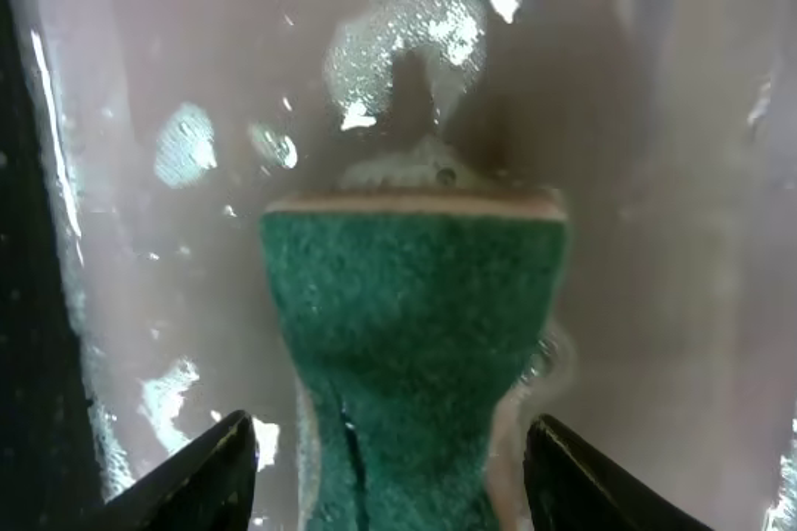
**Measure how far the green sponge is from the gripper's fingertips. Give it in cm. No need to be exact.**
4 centimeters

